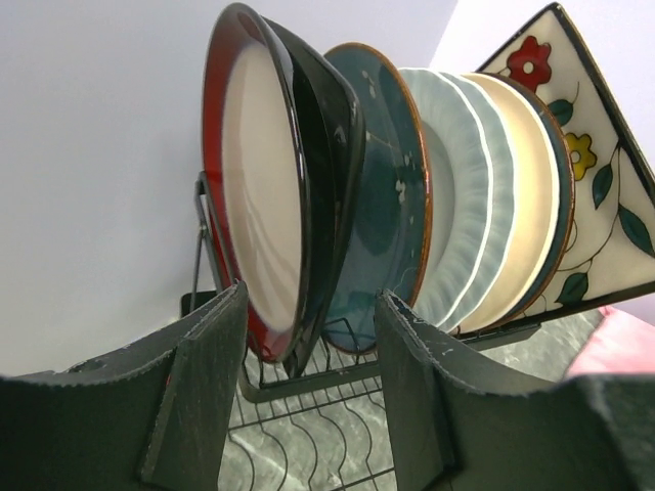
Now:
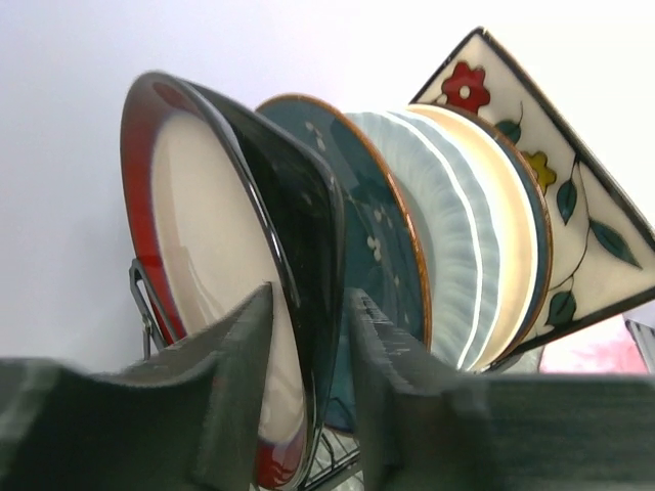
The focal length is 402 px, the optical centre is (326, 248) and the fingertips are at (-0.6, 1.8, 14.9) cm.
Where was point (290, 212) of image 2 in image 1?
[326, 141]
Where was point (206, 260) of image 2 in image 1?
[256, 179]
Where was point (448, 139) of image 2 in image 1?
[492, 105]
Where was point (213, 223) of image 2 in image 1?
[267, 146]
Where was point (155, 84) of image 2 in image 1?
[239, 14]
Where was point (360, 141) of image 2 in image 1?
[400, 89]
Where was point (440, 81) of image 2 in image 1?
[507, 53]
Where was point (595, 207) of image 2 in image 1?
[626, 194]
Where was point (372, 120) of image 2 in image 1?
[425, 77]
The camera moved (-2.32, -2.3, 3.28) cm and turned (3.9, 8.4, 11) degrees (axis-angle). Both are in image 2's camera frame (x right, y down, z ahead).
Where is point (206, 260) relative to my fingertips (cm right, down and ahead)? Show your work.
In image 1: (256, 179)
Lens distortion: small
With the camera's turn undone = (256, 179) rotated by (-3.9, -8.4, -11) degrees = (185, 225)
Disparity in y = 225 - 260 = -35 px
Pixels from centre = 225 - 248 = -23 px
Depth = (focal length * move down - pixels from centre * move ahead) / disparity = (402 * (-2.3) - (-23) * 3.28) / (-35) = (-924.6 - (-75.44)) / (-35) = -849.16 / (-35) = 24.3 cm
Right of the camera = (x - centre x) * depth / focal length = (206 - 326) * 24.3 / 402 = -7.3 cm
Down from the camera = (y - centre y) * depth / focal length = (260 - 248) * 24.3 / 402 = 0.7 cm
Offset = (right, down, depth) - fingertips = (-7.3, 0.7, 24.3) - (-0.6, 1.8, 14.9) = (-6.7, -1.1, 9.4) cm
Between the fingers? no
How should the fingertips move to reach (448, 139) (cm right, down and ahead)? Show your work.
In image 1: (492, 105)
Lens distortion: small
With the camera's turn undone = (492, 105) rotated by (-3.9, -8.4, -11) degrees = (399, 119)
Disparity in x = 399 - 448 = -49 px
Pixels from centre = 399 - 326 = 73 px
Depth = (focal length * move right - pixels from centre * move ahead) / disparity = (402 * (-2.32) - 73 * 3.28) / (-49) = (-932.64 - 239.44) / (-49) = -1172.08 / (-49) = 23.9 cm
Right of the camera = (x - centre x) * depth / focal length = (448 - 326) * 23.9 / 402 = 7.3 cm
Down from the camera = (y - centre y) * depth / focal length = (139 - 248) * 23.9 / 402 = -6.5 cm
Offset = (right, down, depth) - fingertips = (7.3, -6.5, 23.9) - (-0.6, 1.8, 14.9) = (7.9, -8.3, 9.0) cm
Between the fingers? no
